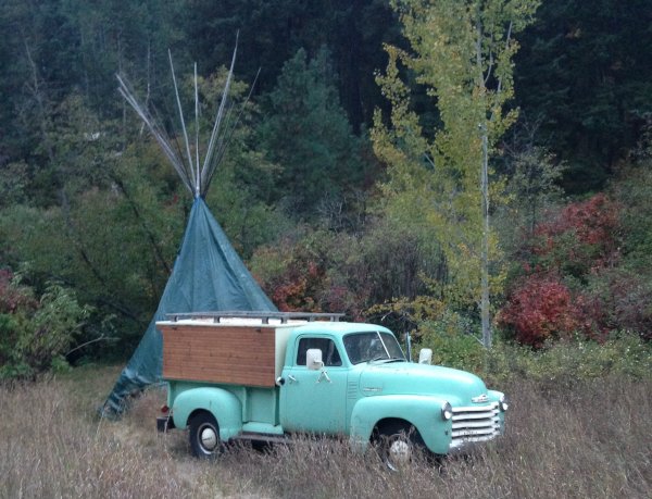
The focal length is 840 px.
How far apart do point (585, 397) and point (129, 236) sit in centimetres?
1238

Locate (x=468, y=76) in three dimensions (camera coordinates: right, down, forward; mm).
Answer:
(2408, -2911, 14094)

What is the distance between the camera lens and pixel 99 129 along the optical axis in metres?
33.4

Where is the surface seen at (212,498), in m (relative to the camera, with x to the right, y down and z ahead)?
(-1.04, 2.28, 7.65)

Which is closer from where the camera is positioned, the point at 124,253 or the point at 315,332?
the point at 315,332

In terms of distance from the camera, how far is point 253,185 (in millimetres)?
29672

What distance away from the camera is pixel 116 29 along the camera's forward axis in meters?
40.6

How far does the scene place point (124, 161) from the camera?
22422 mm

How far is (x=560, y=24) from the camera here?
29422 millimetres

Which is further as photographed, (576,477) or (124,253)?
(124,253)

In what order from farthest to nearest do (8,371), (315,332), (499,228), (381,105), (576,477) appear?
(381,105) → (499,228) → (8,371) → (315,332) → (576,477)

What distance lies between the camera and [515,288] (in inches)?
696

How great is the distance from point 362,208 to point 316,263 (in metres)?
5.62

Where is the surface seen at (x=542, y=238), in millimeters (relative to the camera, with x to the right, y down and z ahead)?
(4969, -249, 19172)

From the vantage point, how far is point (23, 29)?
40750mm

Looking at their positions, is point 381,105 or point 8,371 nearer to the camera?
point 8,371

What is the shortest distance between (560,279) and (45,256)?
12.1m

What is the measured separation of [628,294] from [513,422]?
19.9ft

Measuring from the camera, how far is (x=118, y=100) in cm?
3825

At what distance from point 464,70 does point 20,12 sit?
3253 centimetres

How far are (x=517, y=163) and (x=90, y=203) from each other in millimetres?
10860

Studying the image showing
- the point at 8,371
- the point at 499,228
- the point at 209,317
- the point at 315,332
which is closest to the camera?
the point at 315,332

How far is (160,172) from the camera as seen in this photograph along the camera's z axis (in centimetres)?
2875
